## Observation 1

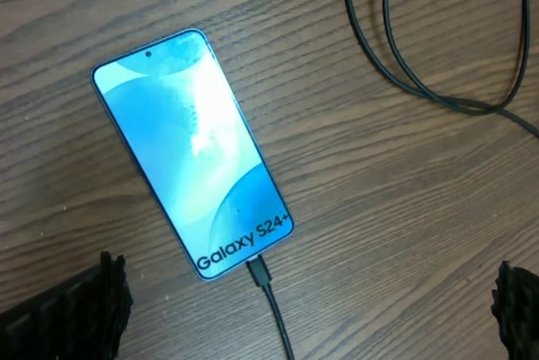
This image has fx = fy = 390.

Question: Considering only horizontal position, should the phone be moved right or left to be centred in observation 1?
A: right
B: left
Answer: A

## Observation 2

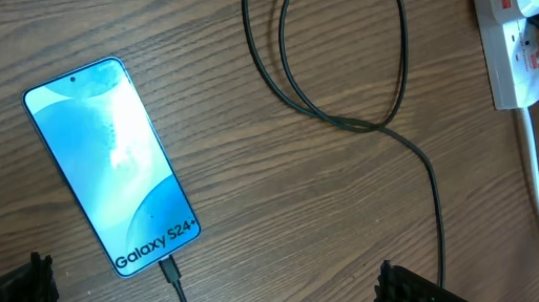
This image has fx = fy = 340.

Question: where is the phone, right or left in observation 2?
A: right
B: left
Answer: B

